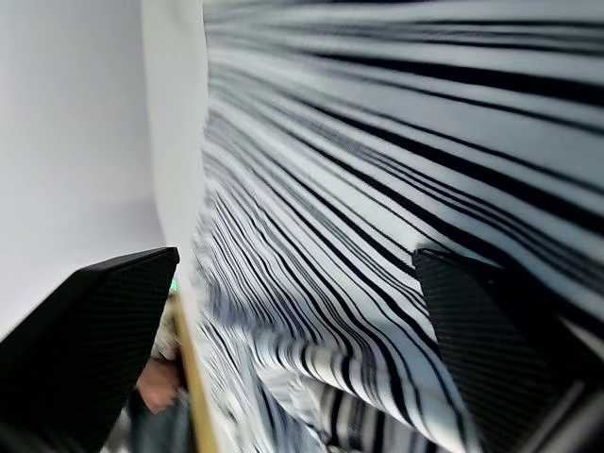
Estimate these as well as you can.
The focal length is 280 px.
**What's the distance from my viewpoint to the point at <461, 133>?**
3.4 inches, roughly.

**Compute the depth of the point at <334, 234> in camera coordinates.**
Maybe 5.5 inches.

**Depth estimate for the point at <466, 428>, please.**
I'd estimate 3.7 inches.

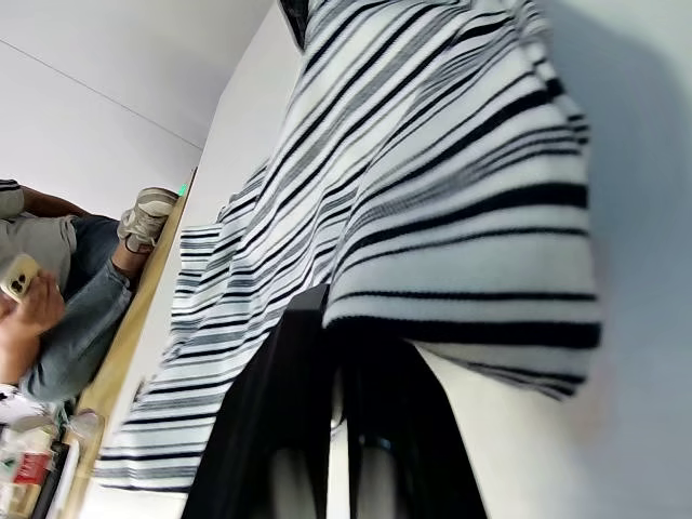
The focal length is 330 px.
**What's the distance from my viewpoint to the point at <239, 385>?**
2.4 inches, roughly.

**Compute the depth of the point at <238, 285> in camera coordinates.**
Maybe 9.4 inches.

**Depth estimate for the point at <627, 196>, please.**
I'd estimate 3.2 inches.

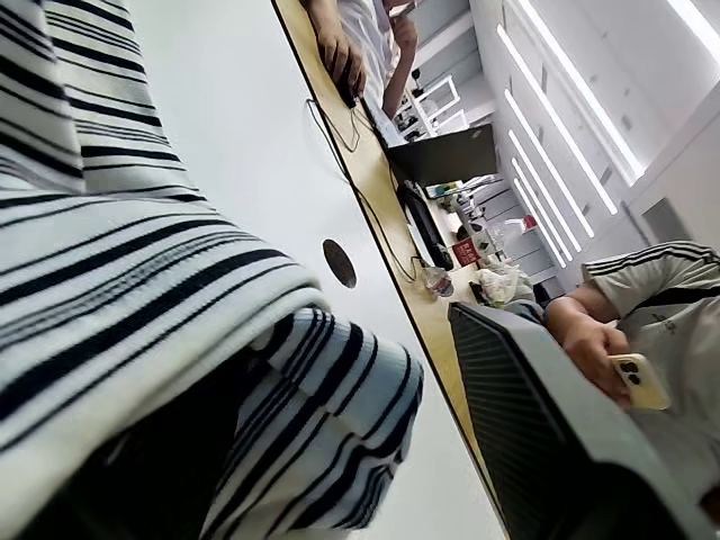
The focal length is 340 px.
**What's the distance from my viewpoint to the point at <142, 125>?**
6.6 inches, roughly.

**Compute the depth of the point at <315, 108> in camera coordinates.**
Maybe 18.5 inches.

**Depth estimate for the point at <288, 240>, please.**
I'd estimate 10.1 inches.

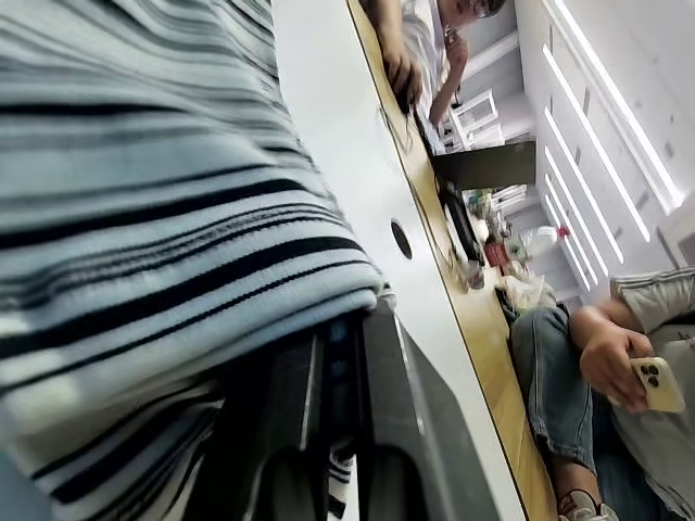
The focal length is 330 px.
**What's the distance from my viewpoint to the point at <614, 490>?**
27.5 inches, roughly.

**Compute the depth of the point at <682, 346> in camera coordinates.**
Maybe 28.5 inches.

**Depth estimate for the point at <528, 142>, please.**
I'd estimate 29.3 inches.

